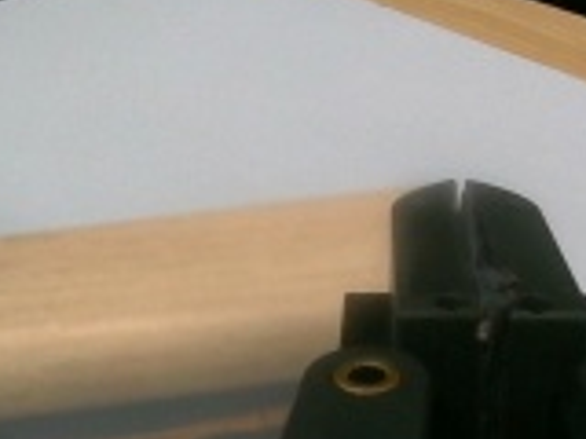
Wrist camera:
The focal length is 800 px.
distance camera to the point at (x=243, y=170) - 0.362 metres
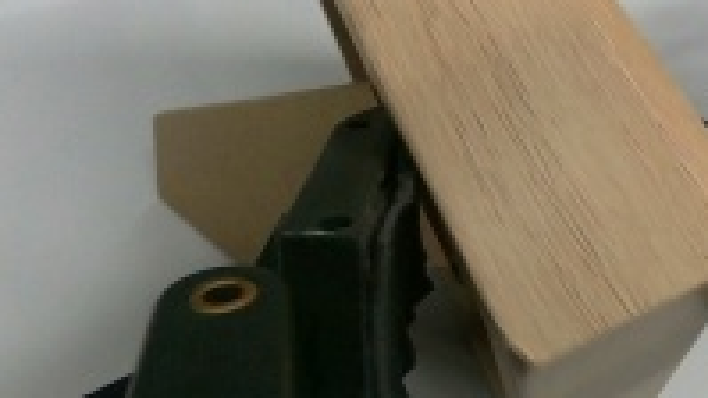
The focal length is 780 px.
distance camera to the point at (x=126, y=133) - 0.208 metres
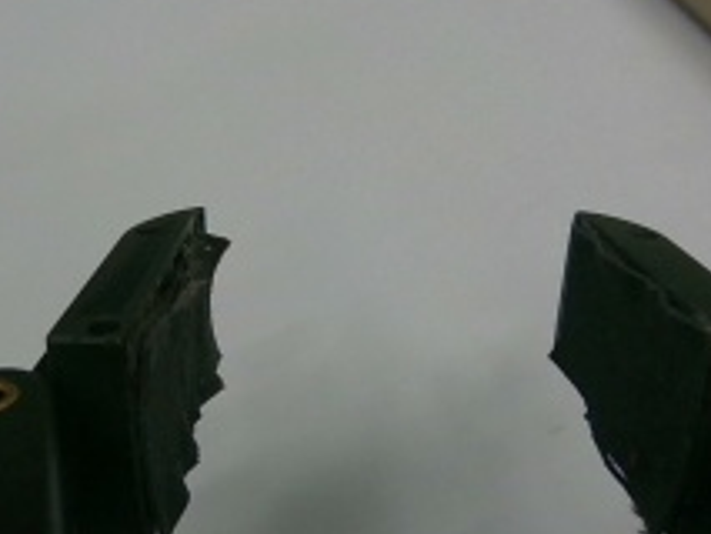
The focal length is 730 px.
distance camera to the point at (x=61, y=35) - 0.266 metres
